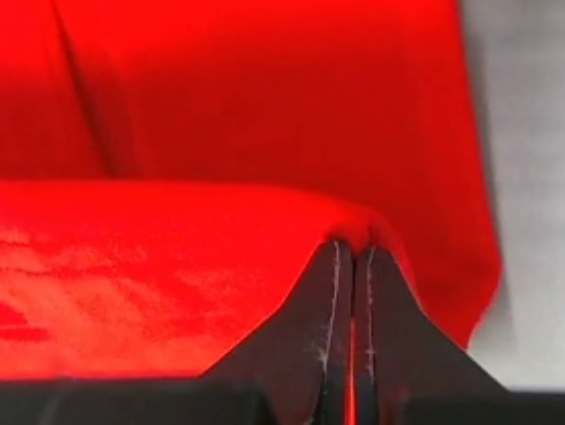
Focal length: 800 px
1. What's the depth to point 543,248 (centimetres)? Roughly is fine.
21
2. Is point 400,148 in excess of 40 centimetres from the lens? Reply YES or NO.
NO
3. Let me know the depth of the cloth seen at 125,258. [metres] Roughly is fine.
0.19
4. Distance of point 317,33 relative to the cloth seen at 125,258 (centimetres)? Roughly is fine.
7
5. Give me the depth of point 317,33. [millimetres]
204
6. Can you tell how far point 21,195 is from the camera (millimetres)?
200
